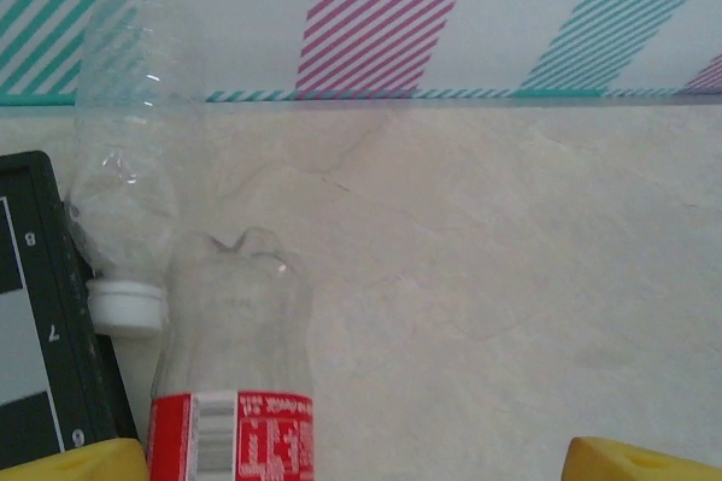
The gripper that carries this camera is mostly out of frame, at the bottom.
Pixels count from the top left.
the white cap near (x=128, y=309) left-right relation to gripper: Left.
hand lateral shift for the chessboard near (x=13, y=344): Left by 11.9cm.
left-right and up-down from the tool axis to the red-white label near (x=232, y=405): Left by 4.0cm, down by 3.2cm.
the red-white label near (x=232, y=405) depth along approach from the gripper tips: 5.5cm.
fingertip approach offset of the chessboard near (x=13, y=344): 7.2cm.
